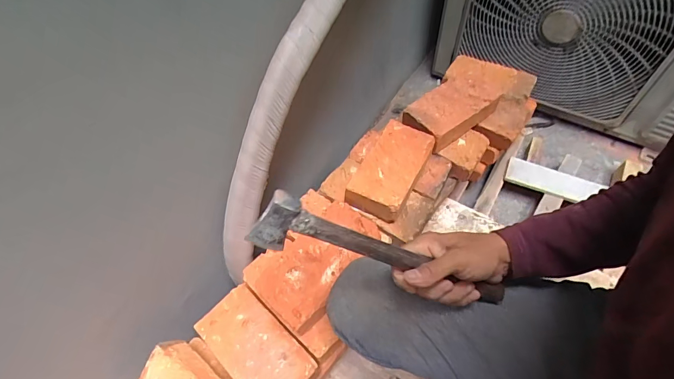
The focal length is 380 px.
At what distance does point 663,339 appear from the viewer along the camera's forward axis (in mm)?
225

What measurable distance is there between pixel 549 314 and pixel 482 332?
77 millimetres

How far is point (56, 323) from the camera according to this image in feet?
1.77

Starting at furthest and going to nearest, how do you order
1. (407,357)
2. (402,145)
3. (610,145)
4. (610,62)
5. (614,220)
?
1. (610,145)
2. (610,62)
3. (402,145)
4. (407,357)
5. (614,220)

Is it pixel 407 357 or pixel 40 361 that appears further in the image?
pixel 40 361

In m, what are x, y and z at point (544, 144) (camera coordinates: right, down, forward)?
(0.551, -0.119, 1.018)

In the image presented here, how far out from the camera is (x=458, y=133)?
79.0cm

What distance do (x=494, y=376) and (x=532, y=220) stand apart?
6.90 inches

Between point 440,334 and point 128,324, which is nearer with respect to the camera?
point 440,334

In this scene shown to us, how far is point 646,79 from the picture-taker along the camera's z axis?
0.88 m

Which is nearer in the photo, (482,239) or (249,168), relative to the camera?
(482,239)

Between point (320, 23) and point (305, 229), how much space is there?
32.2cm

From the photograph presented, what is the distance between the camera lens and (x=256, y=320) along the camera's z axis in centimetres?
59.9

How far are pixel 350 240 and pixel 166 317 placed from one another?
43.1 centimetres

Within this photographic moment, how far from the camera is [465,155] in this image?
30.96 inches

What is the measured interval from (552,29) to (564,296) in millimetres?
741

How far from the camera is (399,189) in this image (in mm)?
665

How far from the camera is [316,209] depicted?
700mm

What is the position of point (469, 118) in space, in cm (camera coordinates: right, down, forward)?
(26.9, -14.5, 77.8)

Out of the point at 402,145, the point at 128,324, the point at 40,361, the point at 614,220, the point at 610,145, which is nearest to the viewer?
the point at 614,220

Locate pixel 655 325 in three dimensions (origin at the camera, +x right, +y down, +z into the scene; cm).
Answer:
(19.3, 8.3, 23.2)

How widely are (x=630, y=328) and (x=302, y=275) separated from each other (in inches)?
15.60
